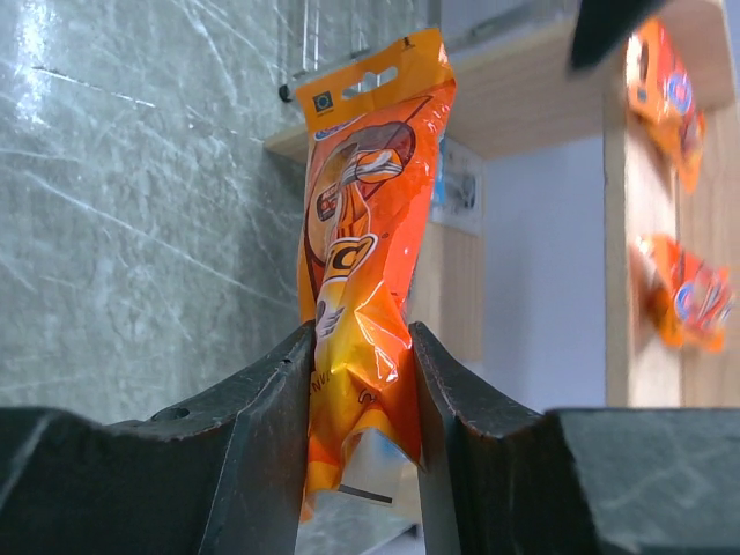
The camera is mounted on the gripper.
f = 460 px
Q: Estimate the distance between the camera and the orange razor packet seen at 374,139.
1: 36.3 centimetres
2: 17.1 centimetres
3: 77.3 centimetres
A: 2
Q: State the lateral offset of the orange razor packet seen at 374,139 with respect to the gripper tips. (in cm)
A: 0.3 centimetres to the right.
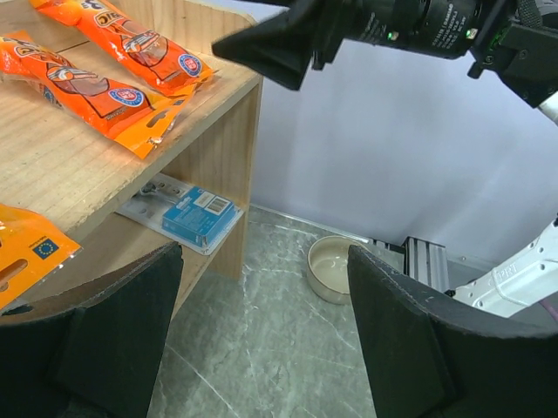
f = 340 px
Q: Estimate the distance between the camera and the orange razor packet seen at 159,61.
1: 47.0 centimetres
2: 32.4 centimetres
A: 2
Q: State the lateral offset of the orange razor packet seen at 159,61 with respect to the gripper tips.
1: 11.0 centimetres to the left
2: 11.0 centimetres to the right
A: 1
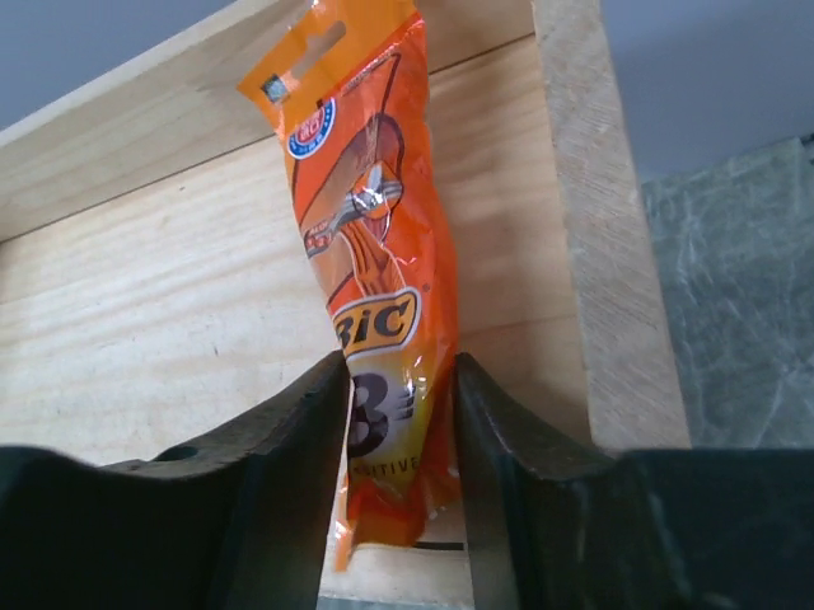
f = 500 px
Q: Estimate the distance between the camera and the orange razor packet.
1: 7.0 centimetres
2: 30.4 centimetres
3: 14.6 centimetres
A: 3
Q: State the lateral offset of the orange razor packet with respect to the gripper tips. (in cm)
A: 1.6 centimetres to the left.
